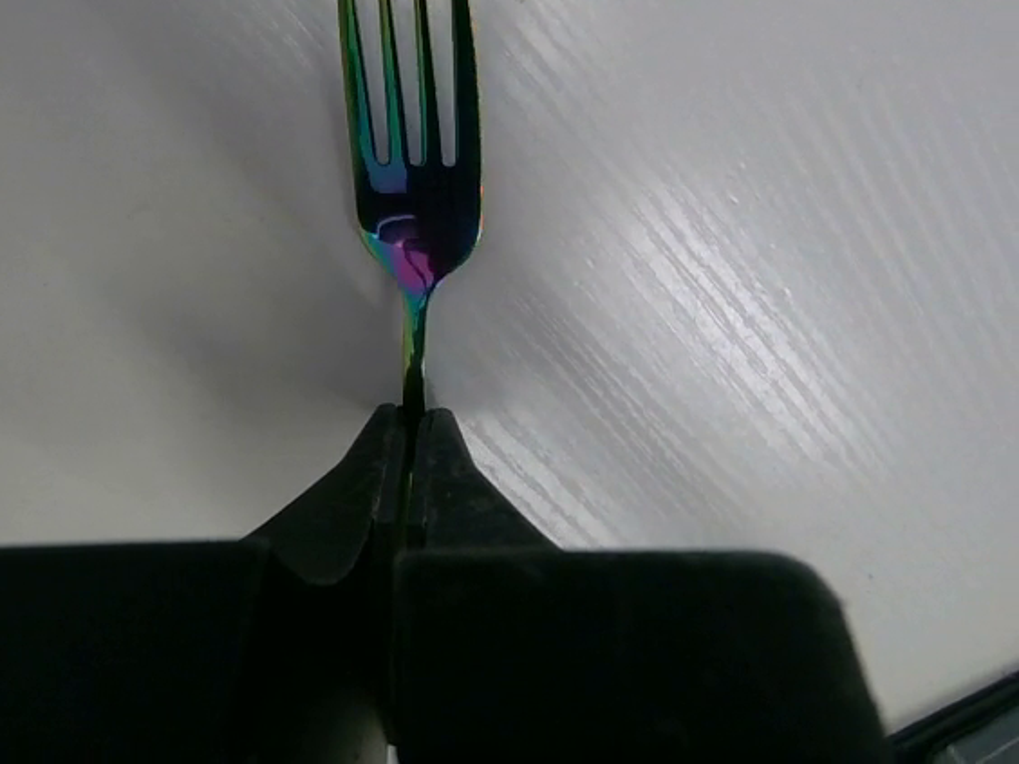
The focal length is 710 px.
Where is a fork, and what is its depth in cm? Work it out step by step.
Location: (418, 208)
Edges: (353, 177), (478, 165)
Span in the image = √((478 − 353)² + (177 − 165)²) = 126 px
Physical span ≈ 2.2 cm
Distance from the camera = focal length × physical span ÷ span in the image = 710 × 2.2 ÷ 126 = 12.4 cm
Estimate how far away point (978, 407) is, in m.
0.155
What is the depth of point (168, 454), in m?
0.153
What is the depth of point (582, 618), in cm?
3.2
